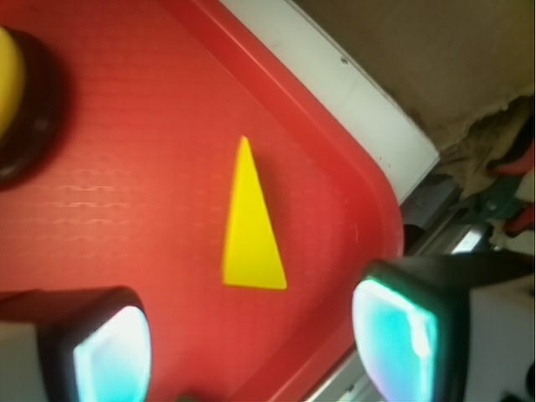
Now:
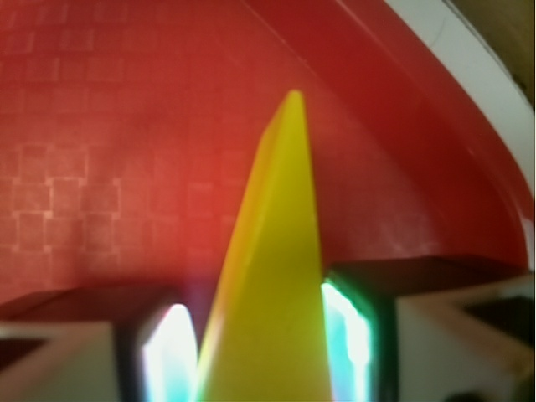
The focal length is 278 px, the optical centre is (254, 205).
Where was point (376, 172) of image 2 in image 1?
[306, 172]
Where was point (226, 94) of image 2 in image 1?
[227, 132]
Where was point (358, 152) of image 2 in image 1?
[296, 161]
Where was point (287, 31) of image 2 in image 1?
[258, 99]
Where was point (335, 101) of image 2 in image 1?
[284, 135]
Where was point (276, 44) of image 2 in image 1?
[253, 105]
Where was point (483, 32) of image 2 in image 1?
[384, 84]
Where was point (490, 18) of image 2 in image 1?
[390, 74]
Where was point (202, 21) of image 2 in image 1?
[213, 93]
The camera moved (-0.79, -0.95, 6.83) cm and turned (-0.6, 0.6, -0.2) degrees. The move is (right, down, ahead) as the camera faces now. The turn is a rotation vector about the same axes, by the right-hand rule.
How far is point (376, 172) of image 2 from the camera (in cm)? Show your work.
Match in image 1: (306, 172)
Lens distortion: small
With the camera's turn undone = (306, 172) rotated by (0.6, -0.6, 0.2) degrees = (303, 169)
Disparity in x = 303 - 376 = -73 px
Pixels from centre = 303 - 254 = 49 px
Depth = (focal length * move right - pixels from centre * move ahead) / disparity = (278 * (-0.79) - 49 * 6.83) / (-73) = (-219.62 - 334.67) / (-73) = -554.29 / (-73) = 7.6 cm
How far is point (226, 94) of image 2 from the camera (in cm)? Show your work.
Match in image 1: (227, 132)
Lens distortion: small
With the camera's turn undone = (227, 132) rotated by (0.6, -0.6, 0.2) degrees = (224, 129)
Disparity in y = 129 - 94 = 35 px
Pixels from centre = 129 - 205 = -76 px
Depth = (focal length * move down - pixels from centre * move ahead) / disparity = (278 * (-0.95) - (-76) * 6.83) / 35 = (-264.1 - (-519.08)) / 35 = 254.98 / 35 = 7.3 cm
